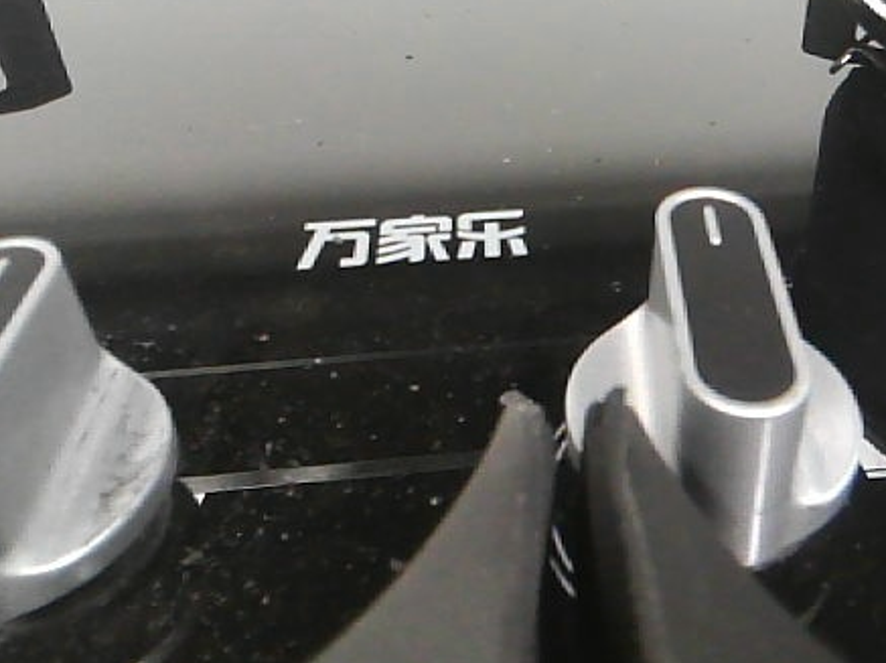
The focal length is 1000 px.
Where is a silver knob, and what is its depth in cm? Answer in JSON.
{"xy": [47, 445], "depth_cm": 14.1}
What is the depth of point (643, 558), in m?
0.081
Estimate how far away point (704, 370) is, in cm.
12.9
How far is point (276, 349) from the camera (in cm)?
19.1
